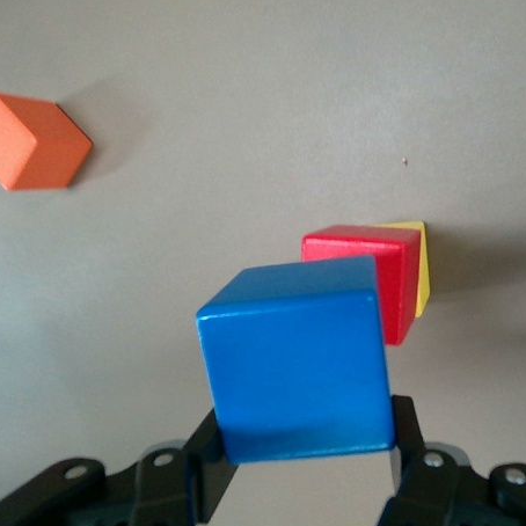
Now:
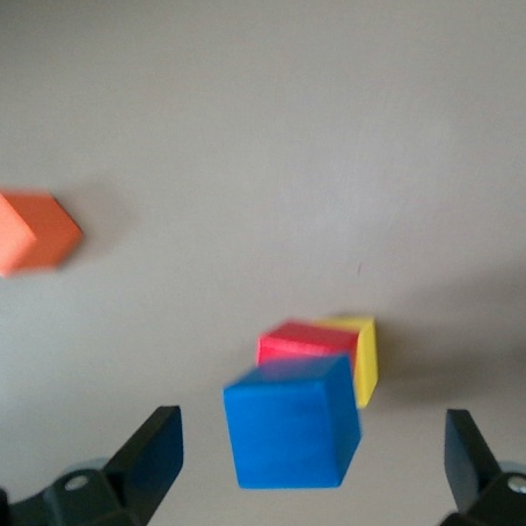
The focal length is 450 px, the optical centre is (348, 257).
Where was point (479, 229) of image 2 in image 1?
out of view
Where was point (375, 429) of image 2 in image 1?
[429, 350]
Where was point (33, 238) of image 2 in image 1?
[38, 147]
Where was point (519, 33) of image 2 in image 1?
out of view
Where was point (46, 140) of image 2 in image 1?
[46, 42]
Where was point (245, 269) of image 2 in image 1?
[274, 174]
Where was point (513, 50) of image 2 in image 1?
out of view
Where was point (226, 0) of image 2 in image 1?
out of view
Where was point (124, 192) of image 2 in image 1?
[135, 96]
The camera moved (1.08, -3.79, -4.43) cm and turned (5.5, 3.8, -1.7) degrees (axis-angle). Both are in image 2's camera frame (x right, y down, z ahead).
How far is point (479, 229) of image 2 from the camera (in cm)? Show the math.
In image 1: out of view, so can't triangulate
Depth ~ 31.0 cm
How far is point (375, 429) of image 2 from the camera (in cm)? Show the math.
In image 1: (429, 350)
Lens distortion: small
With the camera's turn undone = (429, 350) rotated by (-5.5, -3.8, 1.7) degrees = (397, 397)
Shift in y = 397 - 429 = -32 px
Pixels from centre = 397 - 257 = 140 px
Depth = (focal length * move down - pixels from centre * move ahead) / shift = (450 * (-3.79) - 140 * (-4.43)) / (-32) = (-1705.5 - (-620.2)) / (-32) = -1085.3 / (-32) = 33.9 cm
